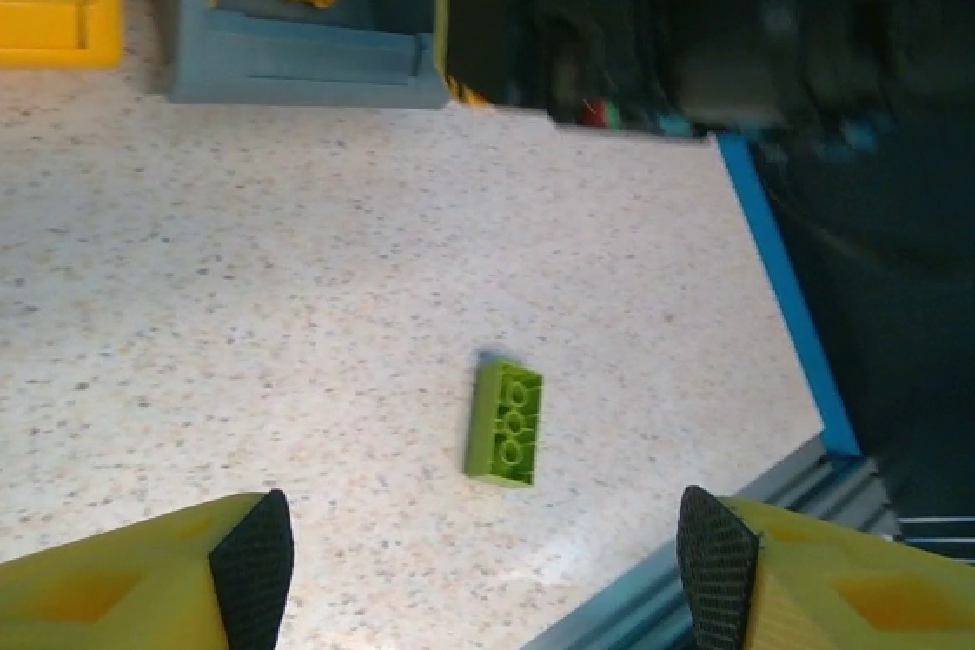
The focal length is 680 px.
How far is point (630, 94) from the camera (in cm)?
17.0
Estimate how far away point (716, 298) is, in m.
0.553
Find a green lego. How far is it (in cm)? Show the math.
Location: (506, 397)
Edge pixels: (499, 483), (509, 363)
Apparent span = √((509 - 499)² + (483 - 363)²) = 120 px
Physical span ≈ 6.5 cm
Distance from the camera = focal length × physical span / apparent span = 680 × 6.5 / 120 = 36.8 cm
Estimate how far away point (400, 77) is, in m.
0.355
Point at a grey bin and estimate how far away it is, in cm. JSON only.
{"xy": [259, 47], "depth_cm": 29.9}
